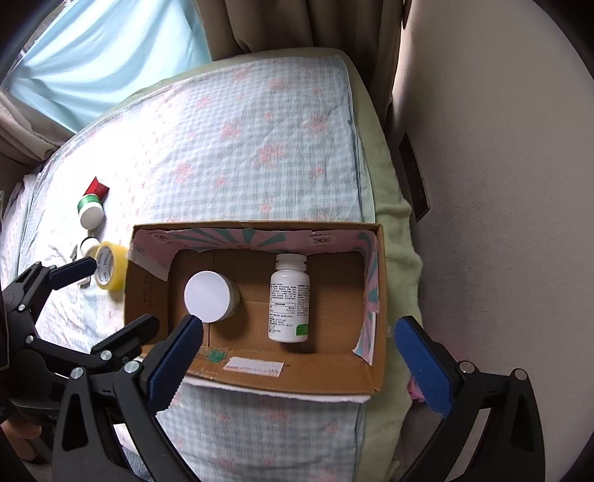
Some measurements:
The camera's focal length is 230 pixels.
Query: If the robot clears objects from left to right in the image, which does it pick first, the white lid or the yellow tape roll?
Result: the yellow tape roll
Query: If the yellow tape roll tows the white pill bottle @ 290,300 behind it, which way is the pair heading in the image, right or left?
Result: left
